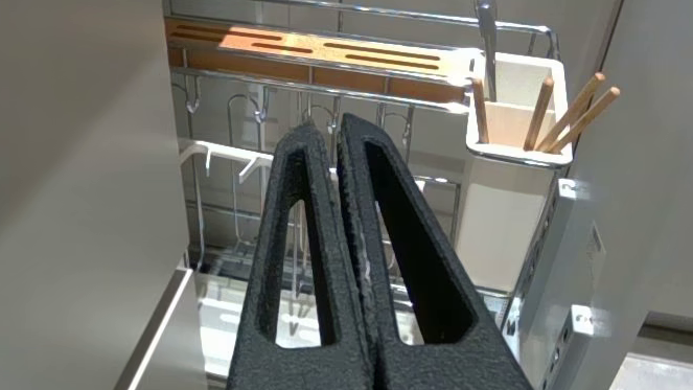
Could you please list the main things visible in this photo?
A black two-fingered gripper, a metal wire rack with hooks, a slotted wooden strip, and a white holder with wooden sticks and a metal utensil are visible.
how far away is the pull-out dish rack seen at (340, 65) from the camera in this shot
62.9 cm.
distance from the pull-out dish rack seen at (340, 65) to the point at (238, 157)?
12.9 cm.
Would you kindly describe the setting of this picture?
It looks like a kitchen, with an open pull-out cabinet unit between grey panels.
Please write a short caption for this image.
Robot gripper facing a pull-out kitchen rack
